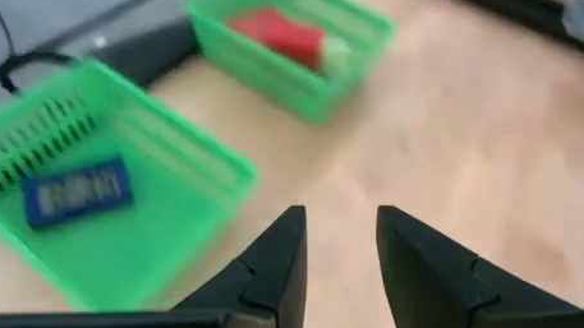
Q1. distance camera the spot at (408, 234)
1: 8.6 cm
2: 5.6 cm
A1. 1

Q2. Which one is less deep in the scene, the spot at (288, 152) or the spot at (51, 29)?
1: the spot at (51, 29)
2: the spot at (288, 152)
A2. 2

Q3. What is the distance between the spot at (288, 152) and the spot at (551, 257), measured point to point?
1: 5.0 cm
2: 10.2 cm
3: 20.6 cm
4: 41.7 cm
A3. 3

Q4. How much distance lies between the spot at (35, 5) and the spot at (525, 186), point to point?
1: 284.3 cm
2: 193.6 cm
3: 131.8 cm
A4. 2

Q5. Camera-to-spot at (551, 257) range?
1: 3.5 cm
2: 14.4 cm
3: 29.3 cm
4: 7.1 cm
A5. 3

Q6. Find the distance between the spot at (35, 5) and the camera.
1: 773.8 cm
2: 278.0 cm
3: 463.8 cm
4: 166.6 cm
A6. 4

